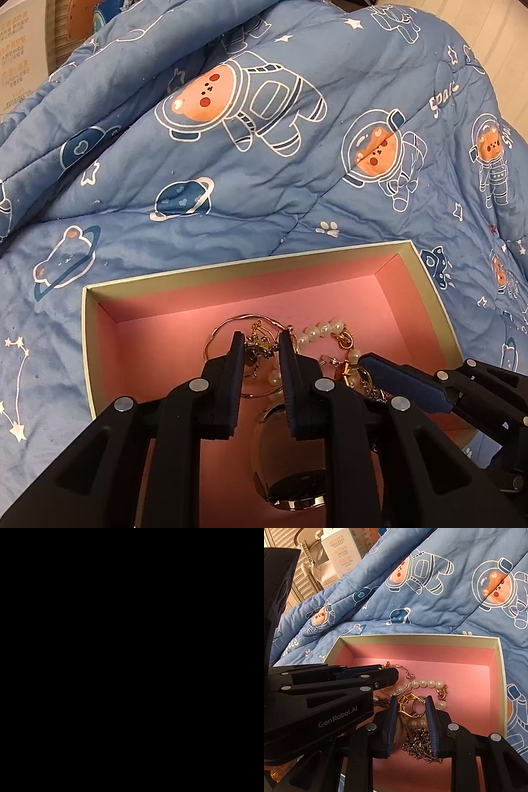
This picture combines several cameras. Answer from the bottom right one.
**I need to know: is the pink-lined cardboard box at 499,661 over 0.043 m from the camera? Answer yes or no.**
yes

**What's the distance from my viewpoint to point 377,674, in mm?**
about 127 mm

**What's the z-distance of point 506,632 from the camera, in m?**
about 0.144 m

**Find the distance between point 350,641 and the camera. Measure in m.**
about 0.189 m

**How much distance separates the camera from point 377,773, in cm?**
about 11.3 cm

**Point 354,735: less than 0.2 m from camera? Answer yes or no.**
yes

